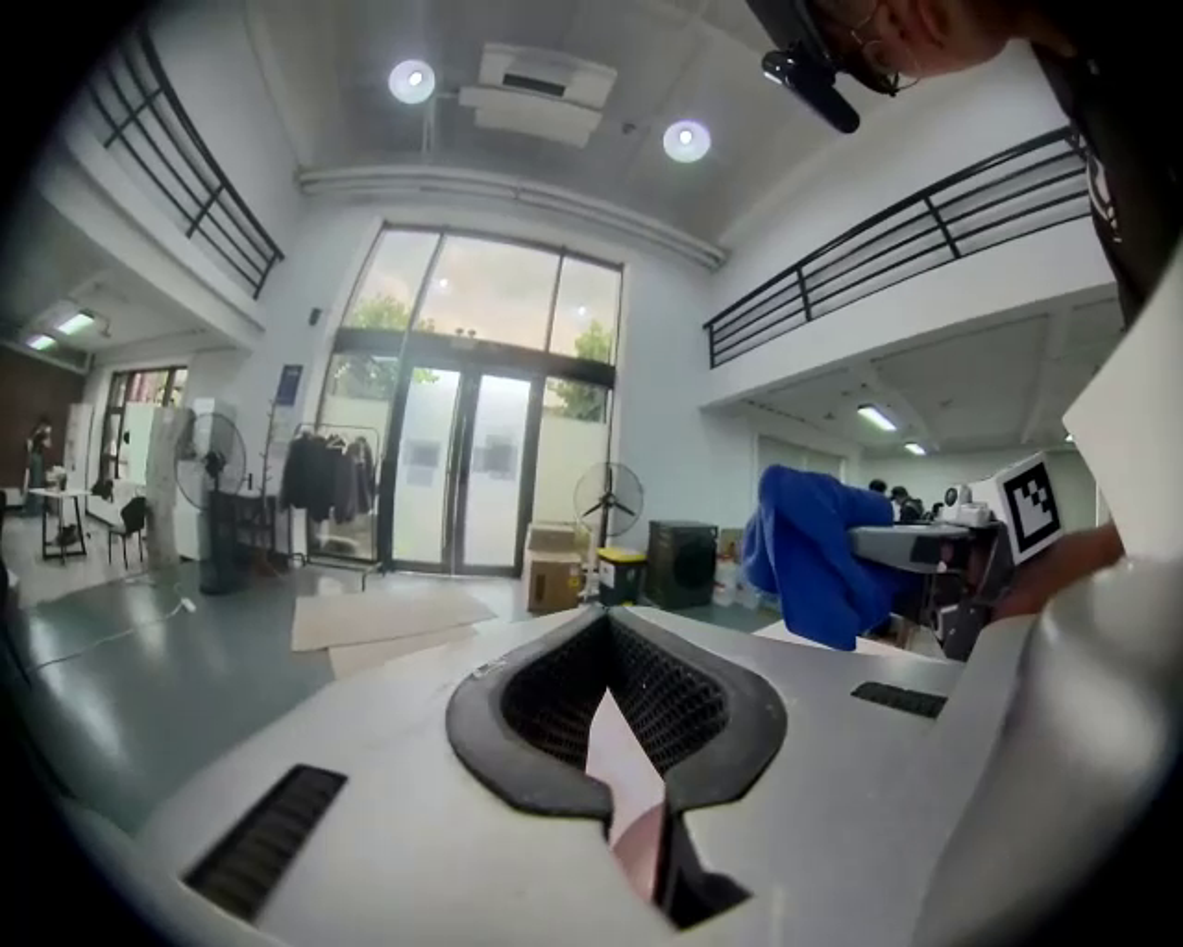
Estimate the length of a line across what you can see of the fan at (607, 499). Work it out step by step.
Real size ≈ 75.9 cm
Edge pixels: (586, 474), (631, 526)
Apparent size = √((631 − 586)² + (526 − 474)²) = 69 px
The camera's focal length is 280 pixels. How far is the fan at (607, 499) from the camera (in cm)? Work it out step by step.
Distance from the camera = focal length × real size / apparent size = 280 × 75.9 / 69 = 308.0 cm
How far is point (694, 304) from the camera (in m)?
3.778
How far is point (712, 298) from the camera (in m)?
3.791
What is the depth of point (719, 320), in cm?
352.6
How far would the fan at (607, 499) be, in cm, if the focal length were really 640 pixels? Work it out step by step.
Distance from the camera = focal length × real size / apparent size = 640 × 75.9 / 69 = 704.0 cm
